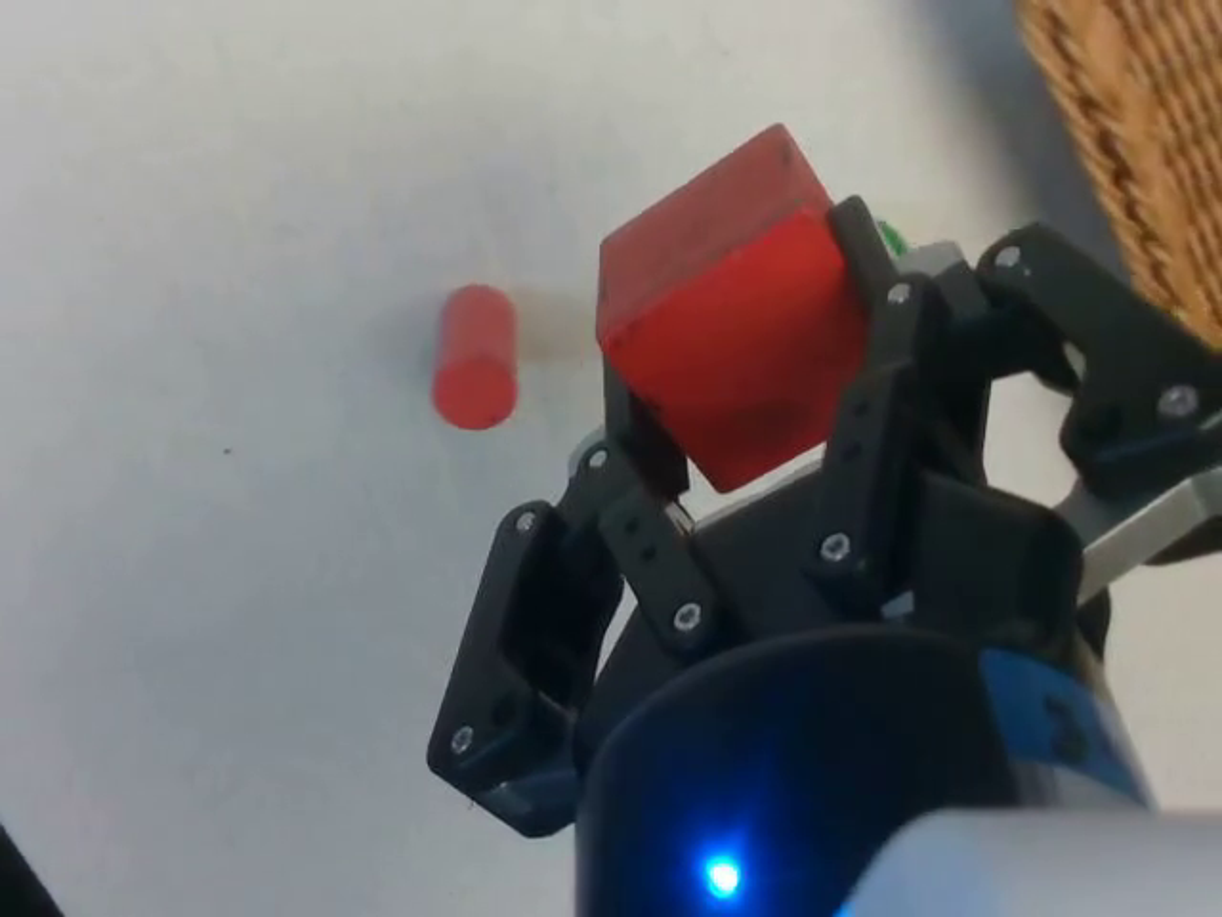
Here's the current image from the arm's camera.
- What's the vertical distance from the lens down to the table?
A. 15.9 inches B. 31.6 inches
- A
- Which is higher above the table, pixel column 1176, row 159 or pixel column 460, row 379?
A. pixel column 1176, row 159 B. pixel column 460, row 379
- B
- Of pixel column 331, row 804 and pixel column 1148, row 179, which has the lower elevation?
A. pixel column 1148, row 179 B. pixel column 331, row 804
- B
